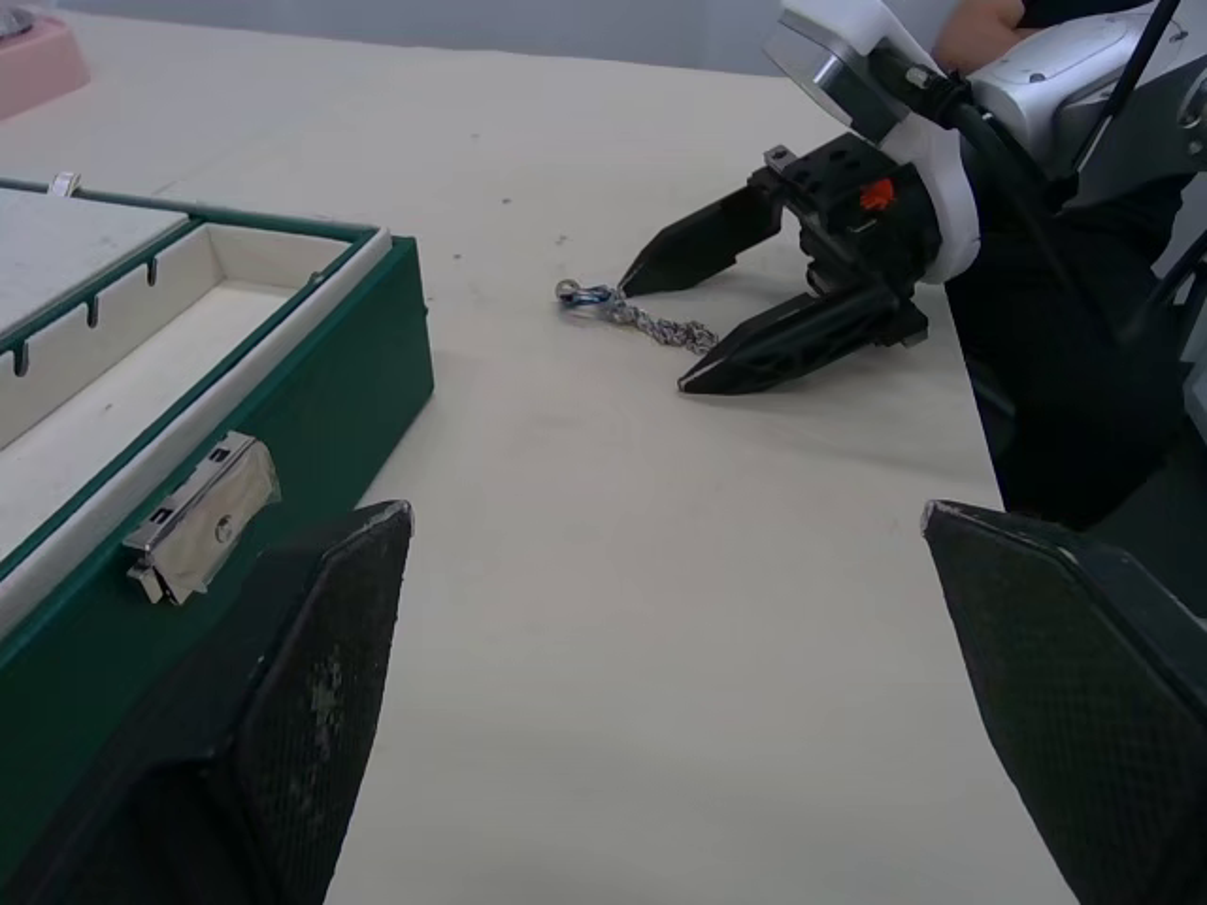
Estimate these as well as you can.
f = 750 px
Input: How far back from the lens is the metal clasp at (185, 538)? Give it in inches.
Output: 5.3 inches
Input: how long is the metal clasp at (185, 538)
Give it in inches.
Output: 1.4 inches
